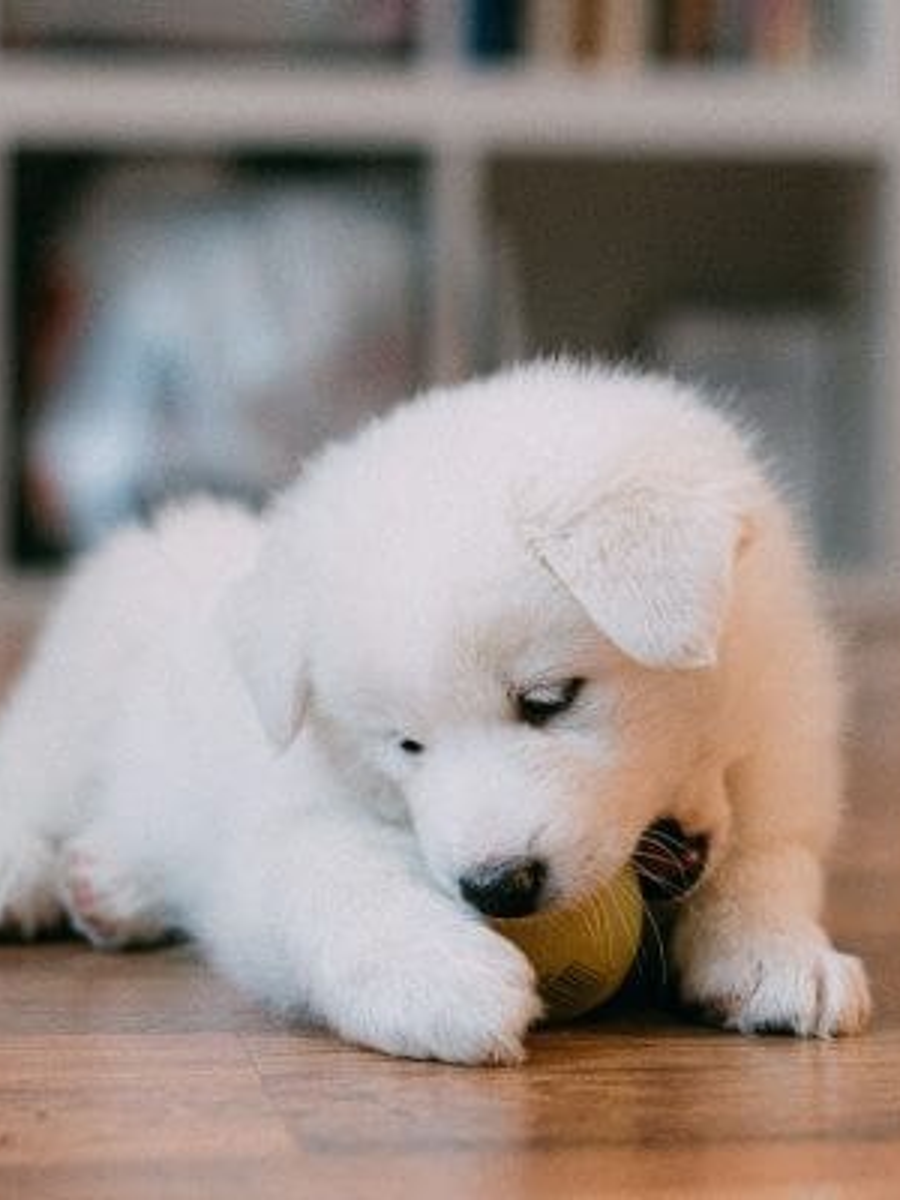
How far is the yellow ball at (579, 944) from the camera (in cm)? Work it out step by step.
Opposite edges: (496, 931), (638, 876)
True size ≈ 8.1 cm
Size in the image = √((638 - 496)² + (931 - 876)²) = 152 px
Focal length ≈ 2700 px
Depth = focal length · true size / size in the image = 2700 · 8.1 / 152 = 143.9 cm
